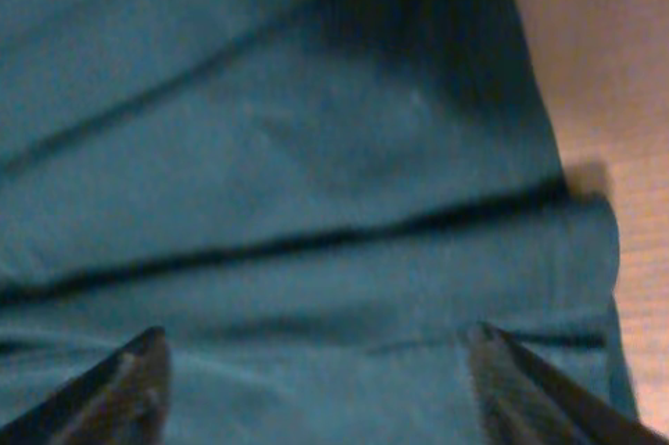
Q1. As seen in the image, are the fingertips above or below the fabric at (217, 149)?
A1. below

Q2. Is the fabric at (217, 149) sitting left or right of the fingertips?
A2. left

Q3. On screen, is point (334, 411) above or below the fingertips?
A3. below

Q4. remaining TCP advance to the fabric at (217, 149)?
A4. roughly 92 mm

